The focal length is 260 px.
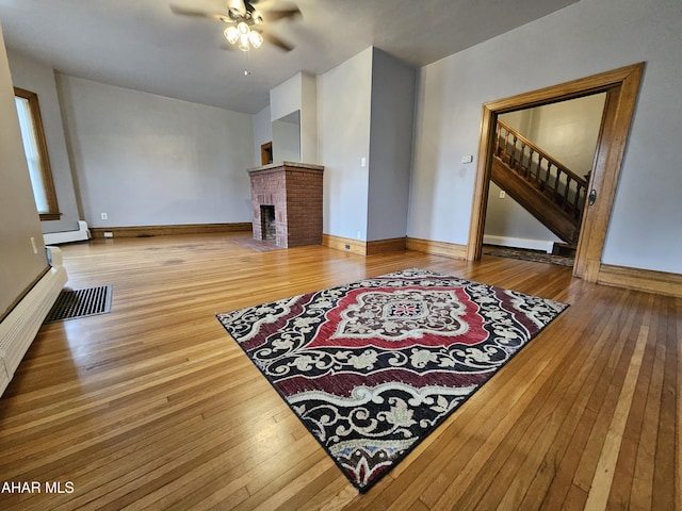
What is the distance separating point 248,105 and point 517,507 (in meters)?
6.92

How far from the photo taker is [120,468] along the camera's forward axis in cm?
78

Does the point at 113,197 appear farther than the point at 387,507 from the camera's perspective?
Yes

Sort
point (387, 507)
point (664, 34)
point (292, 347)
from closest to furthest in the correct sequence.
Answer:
point (387, 507)
point (292, 347)
point (664, 34)

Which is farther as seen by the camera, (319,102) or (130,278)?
(319,102)

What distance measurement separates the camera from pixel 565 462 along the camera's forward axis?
2.73 feet

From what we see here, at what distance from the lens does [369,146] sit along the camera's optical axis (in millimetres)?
3641

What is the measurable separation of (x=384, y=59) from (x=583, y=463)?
430 centimetres

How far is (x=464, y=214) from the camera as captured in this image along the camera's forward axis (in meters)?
3.66

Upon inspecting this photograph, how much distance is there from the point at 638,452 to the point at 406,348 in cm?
86

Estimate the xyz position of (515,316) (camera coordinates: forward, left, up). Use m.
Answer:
(1.86, -1.23, -0.43)

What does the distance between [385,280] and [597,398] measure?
66.7 inches

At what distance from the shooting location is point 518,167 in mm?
4996

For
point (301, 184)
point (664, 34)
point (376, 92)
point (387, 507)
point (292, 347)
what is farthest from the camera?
point (301, 184)

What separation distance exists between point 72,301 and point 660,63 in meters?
5.17

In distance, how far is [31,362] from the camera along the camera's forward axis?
129 cm

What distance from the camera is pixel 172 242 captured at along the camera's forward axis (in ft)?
15.8

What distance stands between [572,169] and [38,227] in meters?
7.34

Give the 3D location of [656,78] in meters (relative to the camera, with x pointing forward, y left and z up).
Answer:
(2.26, -2.71, 1.52)

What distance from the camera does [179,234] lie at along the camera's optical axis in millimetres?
5777

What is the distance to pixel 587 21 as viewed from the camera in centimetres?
253

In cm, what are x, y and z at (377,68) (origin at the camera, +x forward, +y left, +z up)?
(352, -49, 250)

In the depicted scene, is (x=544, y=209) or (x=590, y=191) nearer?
(x=590, y=191)
